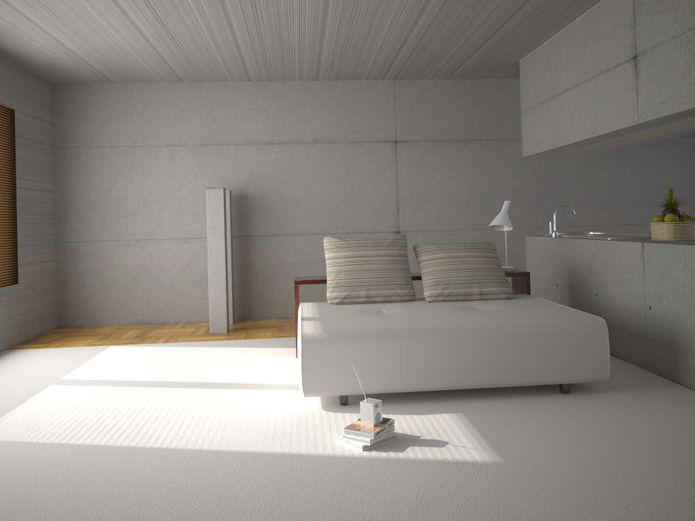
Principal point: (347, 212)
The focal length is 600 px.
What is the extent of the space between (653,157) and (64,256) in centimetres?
804

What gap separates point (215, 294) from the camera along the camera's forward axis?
273 inches

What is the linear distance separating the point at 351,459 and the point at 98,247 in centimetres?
570

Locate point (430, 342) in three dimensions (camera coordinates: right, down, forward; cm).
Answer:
(56, 87, 404)

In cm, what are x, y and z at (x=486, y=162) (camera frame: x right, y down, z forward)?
(190, -68, 818)

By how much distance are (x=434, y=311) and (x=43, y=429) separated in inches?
111

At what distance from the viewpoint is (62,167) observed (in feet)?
25.4

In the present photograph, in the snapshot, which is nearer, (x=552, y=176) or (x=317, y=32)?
(x=317, y=32)

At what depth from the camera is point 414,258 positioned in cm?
808

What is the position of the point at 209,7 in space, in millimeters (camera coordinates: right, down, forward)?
(-1201, -1781, 5216)

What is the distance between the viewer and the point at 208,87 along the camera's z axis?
7900mm

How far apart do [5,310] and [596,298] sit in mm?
5971

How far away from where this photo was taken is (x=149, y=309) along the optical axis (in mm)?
7789

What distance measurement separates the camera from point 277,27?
19.0 ft

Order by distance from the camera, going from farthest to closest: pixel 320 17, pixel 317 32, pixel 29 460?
pixel 317 32, pixel 320 17, pixel 29 460

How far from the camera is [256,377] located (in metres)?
4.89

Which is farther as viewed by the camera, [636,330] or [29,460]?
[636,330]

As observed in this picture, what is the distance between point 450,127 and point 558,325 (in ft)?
14.6

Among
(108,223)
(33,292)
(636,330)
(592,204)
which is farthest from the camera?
(592,204)

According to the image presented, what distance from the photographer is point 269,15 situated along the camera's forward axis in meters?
5.45

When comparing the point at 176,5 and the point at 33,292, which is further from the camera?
the point at 33,292

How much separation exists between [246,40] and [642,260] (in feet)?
14.0

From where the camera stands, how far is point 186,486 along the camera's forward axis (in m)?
2.88
